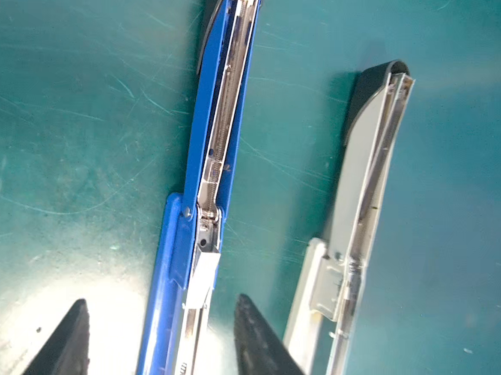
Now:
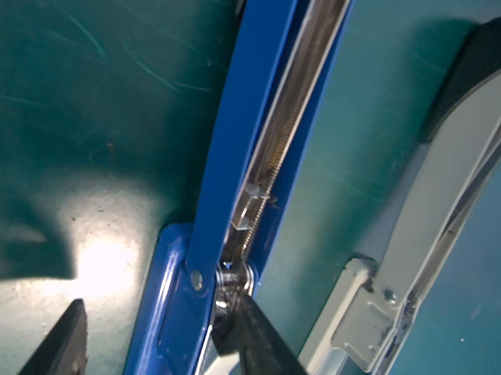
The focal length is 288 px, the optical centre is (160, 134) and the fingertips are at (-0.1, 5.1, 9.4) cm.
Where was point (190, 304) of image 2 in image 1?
[185, 232]
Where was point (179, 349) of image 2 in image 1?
[181, 265]
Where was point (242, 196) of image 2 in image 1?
[208, 160]
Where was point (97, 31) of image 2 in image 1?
[129, 85]
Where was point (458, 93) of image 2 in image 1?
[353, 114]
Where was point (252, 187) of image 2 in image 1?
[213, 156]
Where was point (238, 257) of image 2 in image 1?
[210, 201]
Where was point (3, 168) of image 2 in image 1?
[83, 152]
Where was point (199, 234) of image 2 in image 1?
[187, 191]
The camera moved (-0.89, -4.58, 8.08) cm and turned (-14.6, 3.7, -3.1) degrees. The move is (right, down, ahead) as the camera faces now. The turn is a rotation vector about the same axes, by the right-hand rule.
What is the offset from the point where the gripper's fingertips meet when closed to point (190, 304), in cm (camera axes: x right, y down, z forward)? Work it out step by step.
Match in image 1: (185, 232)
Lens distortion: small
Without the rotation = (185, 232) rotated by (14.6, -3.7, 3.1) degrees = (162, 156)
Parallax in y = 156 - 304 = -148 px
Pixels from centre = 156 - 134 = 22 px
Depth = (focal length × move down - pixels from centre × move ahead) / parallax = (288 × (-4.58) - 22 × 8.08) / (-148) = (-1319.04 - 177.76) / (-148) = -1496.8 / (-148) = 10.1 cm
Right of the camera ≈ 1.1 cm
Down from the camera ≈ 5.5 cm
From the fingertips = (right, down, depth) - fingertips = (1.1, 5.5, 10.1) - (-0.1, 5.1, 9.4) = (1.2, 0.4, 0.7) cm
Is that point where the fingertips would close? yes
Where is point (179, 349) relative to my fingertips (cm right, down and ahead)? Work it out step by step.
Match in image 1: (181, 265)
Lens distortion: small
Without the rotation = (181, 265) rotated by (14.6, -3.7, 3.1) degrees = (157, 184)
Parallax in y = 184 - 349 = -165 px
Pixels from centre = 184 - 134 = 50 px
Depth = (focal length × move down - pixels from centre × move ahead) / parallax = (288 × (-4.58) - 50 × 8.08) / (-165) = (-1319.04 - 404) / (-165) = -1723.04 / (-165) = 10.4 cm
Right of the camera ≈ 0.7 cm
Down from the camera ≈ 7.3 cm
From the fingertips = (right, down, depth) - fingertips = (0.7, 7.3, 10.4) - (-0.1, 5.1, 9.4) = (0.8, 2.2, 1.0) cm
Is that point where the fingertips would close? no
